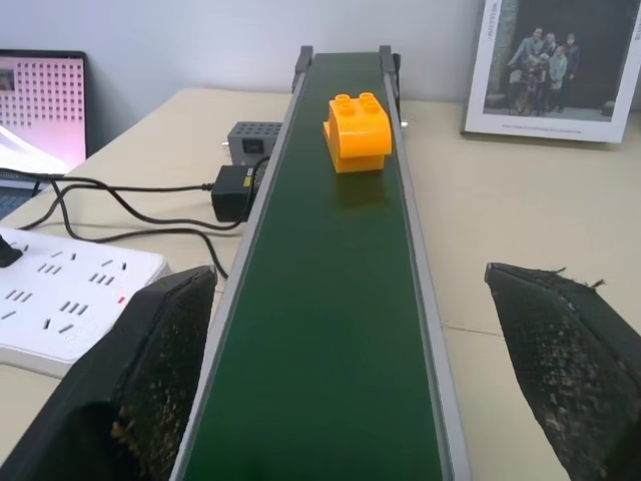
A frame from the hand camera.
The distance from the block located at (358, 131) to the small grey box located at (249, 135) is 20.5 cm.
The camera sees the block located at (358, 131) at a depth of 25.8 cm.
From the camera's viewpoint, the farther of pixel (597, 456) and pixel (490, 23) is pixel (490, 23).
The small grey box located at (249, 135) appears at a camera distance of 43.0 cm.
The distance from the camera to pixel (441, 392) is 14.7 cm.
Seen from the camera, pixel (537, 347) lies at a depth of 7.9 cm.
The distance from the camera to pixel (105, 224) is 36.7 cm.
In camera coordinates, pixel (95, 155) has a depth of 48.7 cm.
